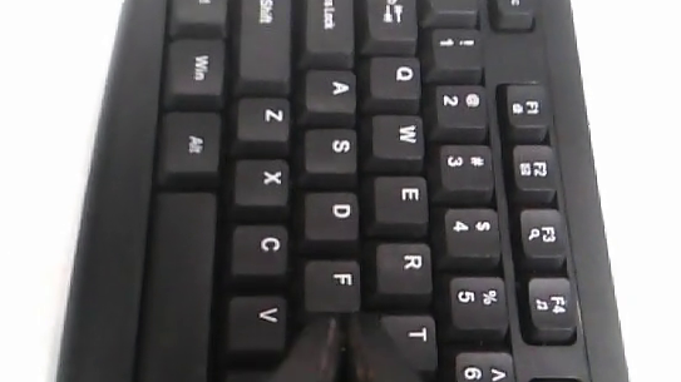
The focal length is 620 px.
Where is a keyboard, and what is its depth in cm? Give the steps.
Location: (340, 138)
Edges: (77, 253), (606, 254)
Size in pixels = √((606 − 77)² + (254 − 253)²) = 529 px
Actual size ≈ 14.3 cm
Depth = focal length × actual size ÷ size in pixels = 620 × 14.3 ÷ 529 = 16.8 cm
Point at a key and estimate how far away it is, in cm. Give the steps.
Location: (190, 135)
Edges: (187, 189), (192, 112)
Size in pixels = √((192 − 187)² + (189 − 112)²) = 77 px
Actual size ≈ 2.2 cm
Depth = focal length × actual size ÷ size in pixels = 620 × 2.2 ÷ 77 = 17.7 cm
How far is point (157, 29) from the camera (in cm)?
18.6
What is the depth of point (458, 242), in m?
0.165
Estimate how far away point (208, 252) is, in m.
0.161
